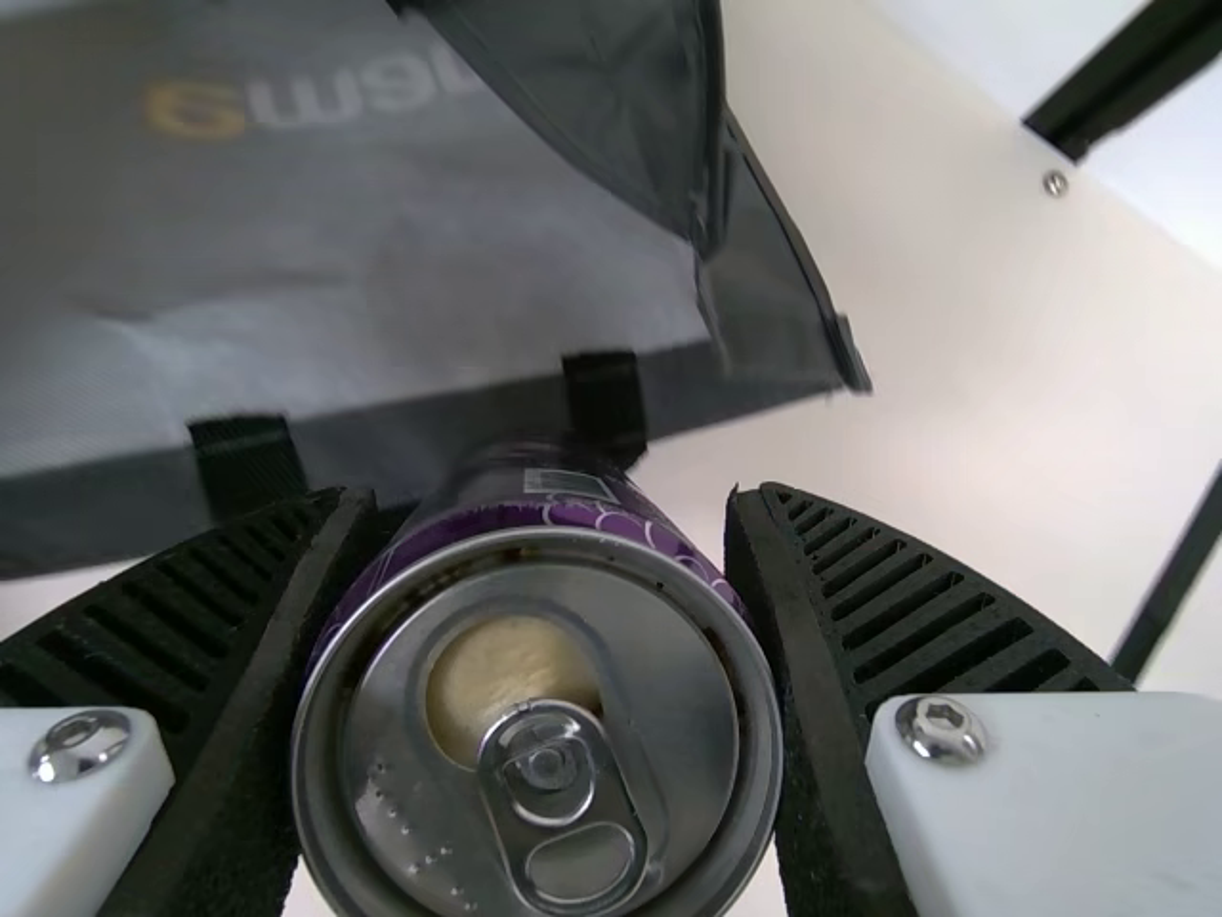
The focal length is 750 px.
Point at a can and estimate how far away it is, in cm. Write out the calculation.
Location: (537, 730)
Edges: (308, 680), (770, 680)
Span in pixels = 770 - 308 = 462 px
Physical span ≈ 5.1 cm
Distance = focal length · physical span / span in pixels = 750 · 5.1 / 462 = 8.3 cm
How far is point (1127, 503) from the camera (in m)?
0.391
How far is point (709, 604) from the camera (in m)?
0.087
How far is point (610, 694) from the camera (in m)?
0.085
